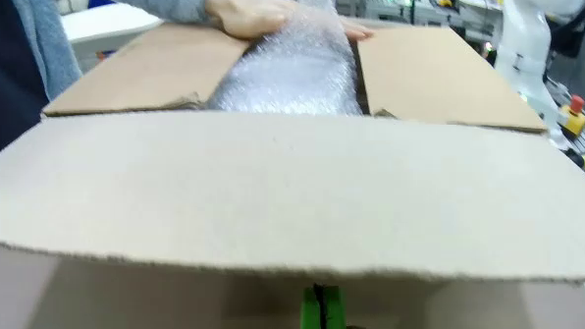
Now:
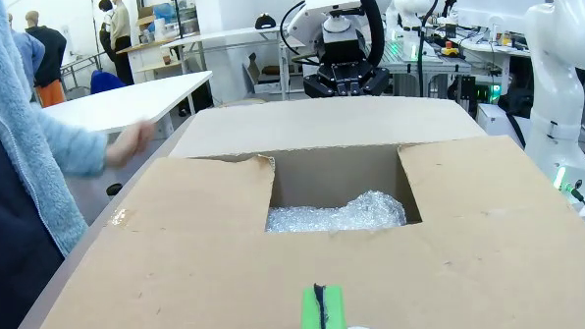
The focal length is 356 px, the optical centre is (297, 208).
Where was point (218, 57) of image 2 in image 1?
out of view
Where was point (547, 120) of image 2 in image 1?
[514, 53]
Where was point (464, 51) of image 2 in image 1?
[460, 6]
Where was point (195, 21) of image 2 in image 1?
out of view
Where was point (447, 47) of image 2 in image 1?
out of view
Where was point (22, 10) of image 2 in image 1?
out of view
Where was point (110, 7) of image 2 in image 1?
out of view
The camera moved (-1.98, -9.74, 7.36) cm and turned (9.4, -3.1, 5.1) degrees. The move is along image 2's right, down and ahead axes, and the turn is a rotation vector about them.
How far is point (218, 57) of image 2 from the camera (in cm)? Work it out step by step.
Match in image 1: out of view, so can't triangulate
Depth ≈ 348.5 cm
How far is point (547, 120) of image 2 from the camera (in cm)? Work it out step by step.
Match in image 1: (514, 53)
Lens distortion: too large to triangulate
Depth ≈ 54.0 cm
